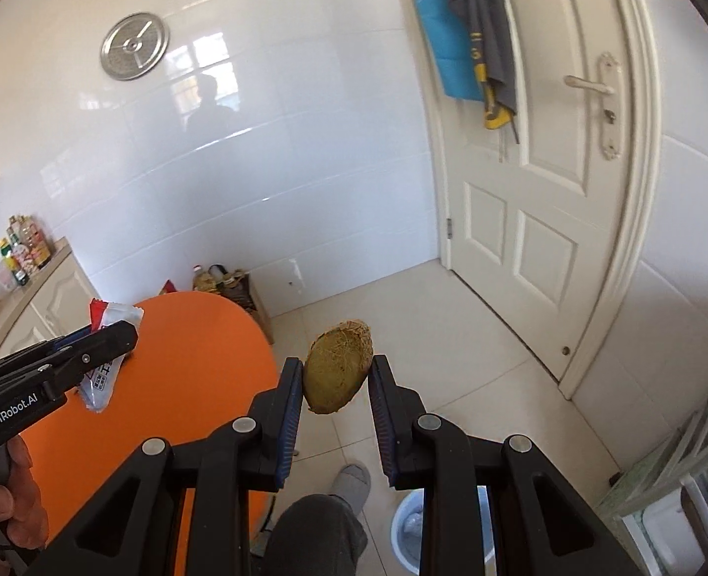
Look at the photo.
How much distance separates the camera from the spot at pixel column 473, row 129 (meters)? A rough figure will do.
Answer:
0.96 m.
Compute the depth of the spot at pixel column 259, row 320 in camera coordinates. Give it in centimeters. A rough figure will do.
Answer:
129 cm.
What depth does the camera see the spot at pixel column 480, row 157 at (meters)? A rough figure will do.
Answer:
1.01 m.
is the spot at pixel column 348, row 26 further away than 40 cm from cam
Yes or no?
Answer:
Yes.
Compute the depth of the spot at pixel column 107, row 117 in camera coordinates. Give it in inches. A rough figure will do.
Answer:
30 in.
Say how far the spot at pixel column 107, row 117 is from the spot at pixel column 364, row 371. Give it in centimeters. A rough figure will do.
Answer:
137 cm.
